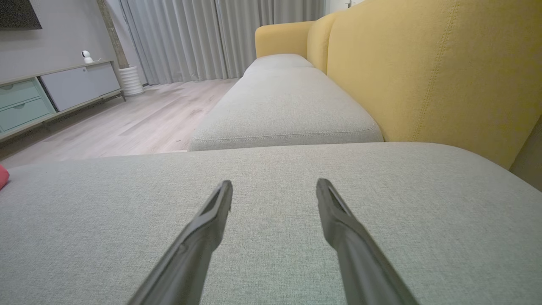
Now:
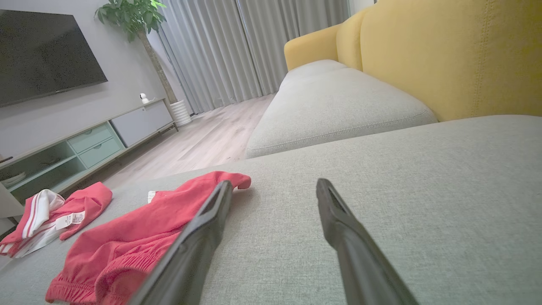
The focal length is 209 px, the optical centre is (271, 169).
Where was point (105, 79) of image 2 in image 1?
[38, 26]
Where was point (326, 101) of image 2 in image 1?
[284, 99]
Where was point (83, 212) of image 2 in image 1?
out of view
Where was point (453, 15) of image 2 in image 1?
[413, 38]
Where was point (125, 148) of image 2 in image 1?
[56, 112]
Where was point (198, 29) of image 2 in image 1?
out of view
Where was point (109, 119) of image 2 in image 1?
[38, 75]
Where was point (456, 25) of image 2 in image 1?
[414, 48]
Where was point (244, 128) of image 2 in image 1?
[201, 110]
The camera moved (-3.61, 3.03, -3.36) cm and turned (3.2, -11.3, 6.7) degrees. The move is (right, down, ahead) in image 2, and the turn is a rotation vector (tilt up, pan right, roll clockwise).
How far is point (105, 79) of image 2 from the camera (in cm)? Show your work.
Match in image 1: (38, 26)
Lens distortion: too large to triangulate
Estimated depth: about 234.5 cm
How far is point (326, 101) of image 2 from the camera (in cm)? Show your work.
Match in image 1: (284, 99)
Lens distortion: small
Corrected for the turn = (284, 99) rotated by (-3.2, 11.3, -6.7) degrees = (318, 107)
Shift in x = 318 - 326 = -8 px, too small to triangulate
Estimated depth: about 73.9 cm
